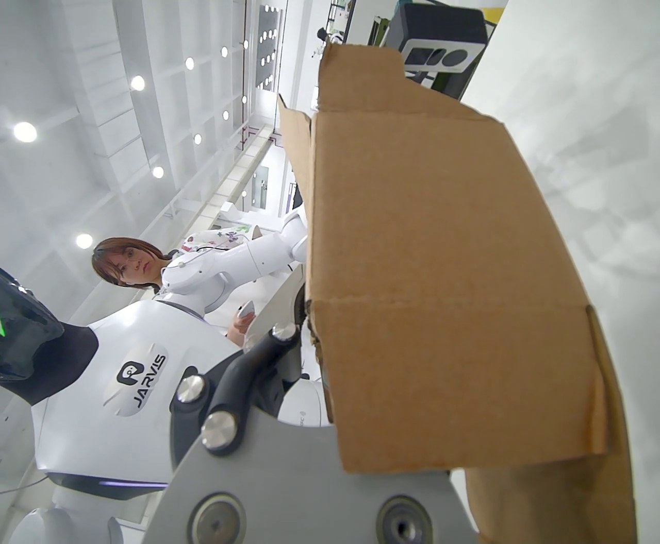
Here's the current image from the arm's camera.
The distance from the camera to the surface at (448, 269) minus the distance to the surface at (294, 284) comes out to -2 inches.
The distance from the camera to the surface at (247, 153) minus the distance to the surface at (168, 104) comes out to 78 inches.
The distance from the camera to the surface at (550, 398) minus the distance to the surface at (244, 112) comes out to -260 inches.
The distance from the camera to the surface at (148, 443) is 12 inches.
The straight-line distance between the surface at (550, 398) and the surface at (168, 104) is 250 inches.
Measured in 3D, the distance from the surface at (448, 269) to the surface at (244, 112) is 318 inches.
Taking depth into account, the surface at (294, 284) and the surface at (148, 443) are 15 inches apart.
